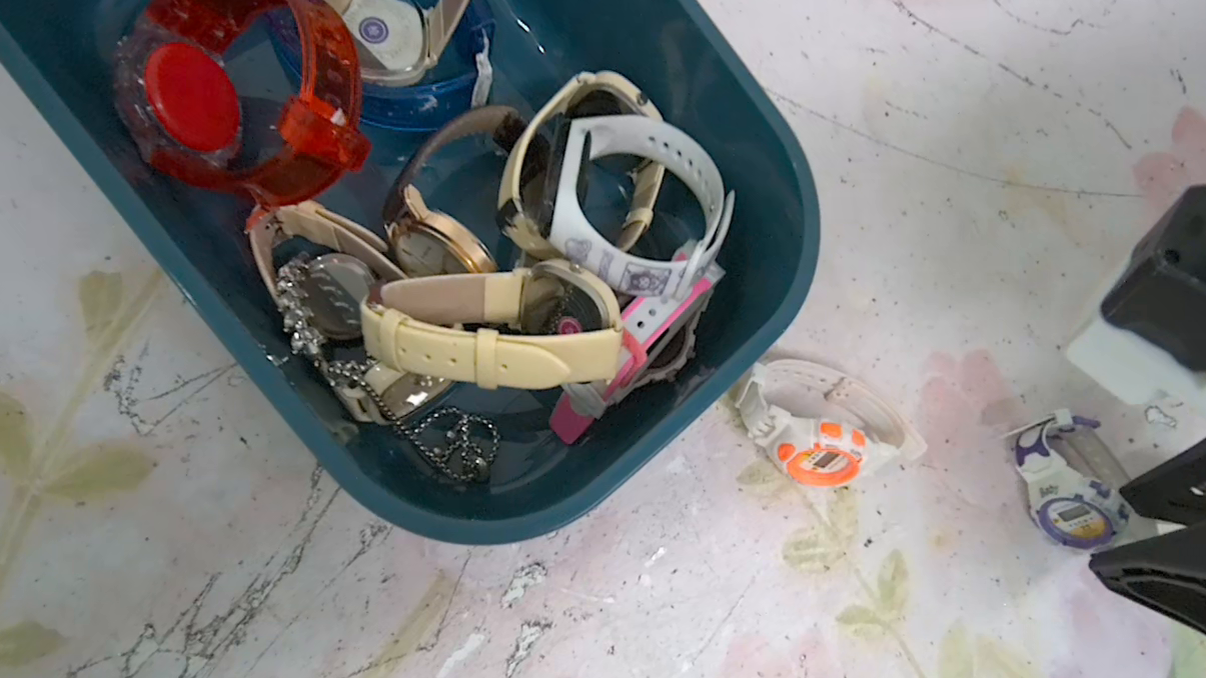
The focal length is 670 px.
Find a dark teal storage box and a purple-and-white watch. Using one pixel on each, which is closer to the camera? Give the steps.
Dark teal storage box: at (788, 151), depth ≈ 20.9 cm
Purple-and-white watch: at (1070, 506), depth ≈ 26.8 cm
Comparison: 20.9 < 26.8
Closer to the camera: dark teal storage box
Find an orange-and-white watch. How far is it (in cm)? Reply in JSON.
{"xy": [820, 448], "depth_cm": 23.7}
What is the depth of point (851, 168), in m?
0.295
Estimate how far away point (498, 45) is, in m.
0.258
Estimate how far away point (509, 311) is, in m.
0.216
